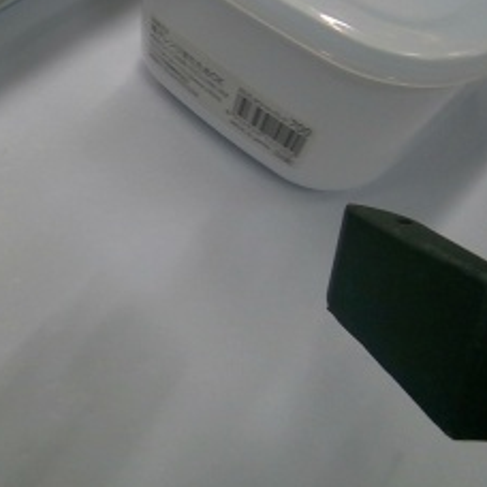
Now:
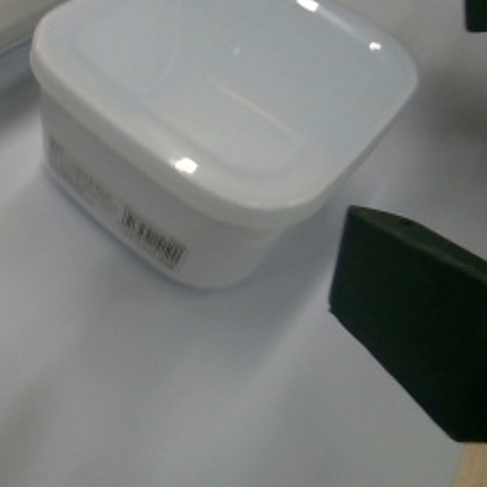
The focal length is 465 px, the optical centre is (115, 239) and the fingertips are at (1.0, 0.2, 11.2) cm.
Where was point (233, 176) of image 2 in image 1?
[387, 22]
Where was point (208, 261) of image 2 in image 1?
[338, 148]
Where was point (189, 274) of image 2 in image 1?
[311, 170]
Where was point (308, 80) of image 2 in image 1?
out of view
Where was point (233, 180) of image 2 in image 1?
[386, 27]
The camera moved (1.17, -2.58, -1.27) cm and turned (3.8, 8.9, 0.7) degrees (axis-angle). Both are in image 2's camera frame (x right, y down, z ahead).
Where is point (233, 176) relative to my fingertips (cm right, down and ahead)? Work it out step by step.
Same point in image 1: (387, 22)
Lens distortion: small
Corrected for the turn = (387, 22) rotated by (-3.8, -8.9, -0.7) degrees = (290, 70)
Shift in y = 70 - 176 = -106 px
Pixels from centre = 70 - 239 = -169 px
Depth = (focal length * move down - pixels from centre * move ahead) / shift = (465 * (-2.58) - (-169) * (-1.27)) / (-106) = (-1199.7 - 214.63) / (-106) = -1414.33 / (-106) = 13.3 cm
Right of the camera = (x - centre x) * depth / focal length = (233 - 115) * 13.3 / 465 = 3.4 cm
Down from the camera = (y - centre y) * depth / focal length = (176 - 239) * 13.3 / 465 = -1.8 cm
Offset = (right, down, depth) - fingertips = (3.4, -1.8, 13.3) - (1.0, 0.2, 11.2) = (2.4, -2.0, 2.1) cm
Would closing now pinch that exact spot? no
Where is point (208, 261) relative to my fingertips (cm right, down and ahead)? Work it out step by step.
Same point in image 1: (338, 148)
Lens distortion: small
Corrected for the turn = (338, 148) rotated by (-3.8, -8.9, -0.7) degrees = (252, 182)
Shift in y = 182 - 261 = -79 px
Pixels from centre = 182 - 239 = -57 px
Depth = (focal length * move down - pixels from centre * move ahead) / shift = (465 * (-2.58) - (-57) * (-1.27)) / (-79) = (-1199.7 - 72.39) / (-79) = -1272.09 / (-79) = 16.1 cm
Right of the camera = (x - centre x) * depth / focal length = (208 - 115) * 16.1 / 465 = 3.2 cm
Down from the camera = (y - centre y) * depth / focal length = (261 - 239) * 16.1 / 465 = 0.8 cm
Offset = (right, down, depth) - fingertips = (3.2, 0.8, 16.1) - (1.0, 0.2, 11.2) = (2.2, 0.6, 4.9) cm
Would closing now pinch that exact spot? no
